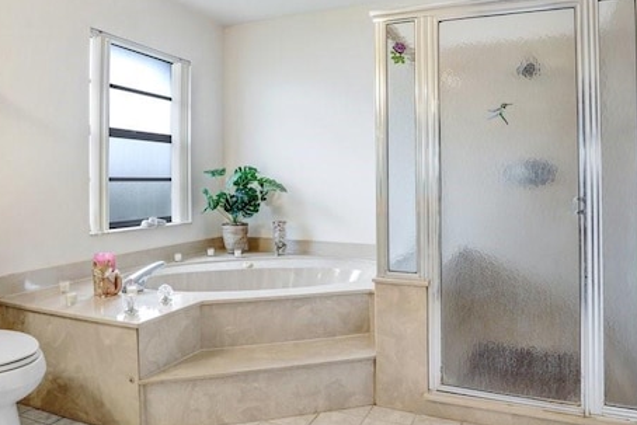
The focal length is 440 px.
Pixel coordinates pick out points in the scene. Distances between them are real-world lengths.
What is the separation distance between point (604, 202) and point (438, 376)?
1102mm

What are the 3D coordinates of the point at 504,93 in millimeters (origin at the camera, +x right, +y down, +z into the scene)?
(843, -540, 1889)

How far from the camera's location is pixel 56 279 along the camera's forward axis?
2700 mm

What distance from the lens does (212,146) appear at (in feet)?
12.6

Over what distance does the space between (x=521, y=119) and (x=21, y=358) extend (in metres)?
2.22

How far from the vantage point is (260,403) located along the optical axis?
222cm

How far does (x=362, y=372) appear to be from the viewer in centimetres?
228

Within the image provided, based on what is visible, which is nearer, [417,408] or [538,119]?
[538,119]

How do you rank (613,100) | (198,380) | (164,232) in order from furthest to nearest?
(164,232) → (198,380) → (613,100)

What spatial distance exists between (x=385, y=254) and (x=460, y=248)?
0.38 meters

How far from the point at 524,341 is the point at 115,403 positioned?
188 centimetres

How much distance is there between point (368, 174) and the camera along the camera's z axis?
3379 mm

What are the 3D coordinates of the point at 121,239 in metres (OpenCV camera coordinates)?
(-1.32, 0.17, 3.08)

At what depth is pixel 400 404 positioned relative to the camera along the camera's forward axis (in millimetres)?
2235

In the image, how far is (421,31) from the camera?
6.65 feet

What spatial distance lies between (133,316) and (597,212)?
83.3 inches

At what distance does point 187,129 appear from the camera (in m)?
3.58

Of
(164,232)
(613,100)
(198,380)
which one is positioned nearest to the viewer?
(613,100)

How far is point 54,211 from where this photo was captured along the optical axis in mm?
2663

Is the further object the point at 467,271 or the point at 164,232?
the point at 164,232

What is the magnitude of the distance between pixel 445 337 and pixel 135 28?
2.83 meters

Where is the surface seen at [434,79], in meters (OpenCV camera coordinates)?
(0.56, -0.64, 2.01)

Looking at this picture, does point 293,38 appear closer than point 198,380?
No
